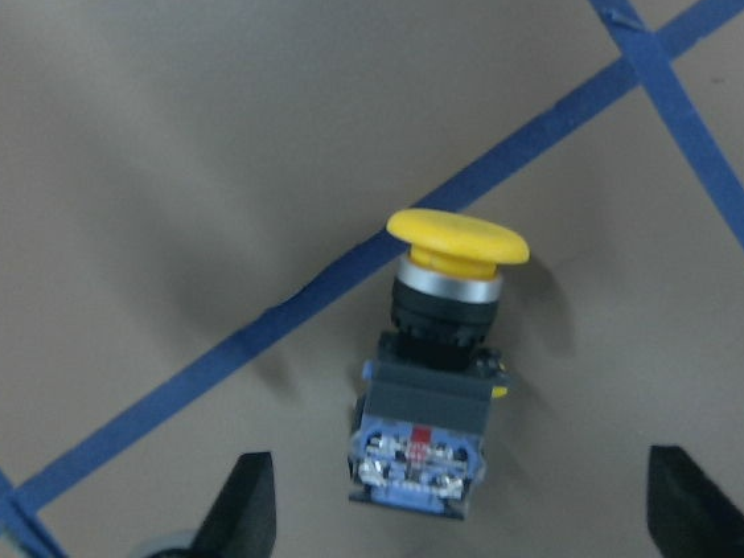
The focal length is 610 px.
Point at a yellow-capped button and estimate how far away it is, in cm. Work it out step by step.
Pixel: (459, 246)
Edges: (389, 232), (526, 259)
Size in pixels = √((526 - 389)² + (259 - 232)²) = 140 px
Actual size ≈ 3.6 cm
Distance from the camera = focal length × actual size / size in pixels = 610 × 3.6 / 140 = 15.7 cm
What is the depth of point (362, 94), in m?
0.183
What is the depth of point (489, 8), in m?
0.181
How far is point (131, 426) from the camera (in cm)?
19.3
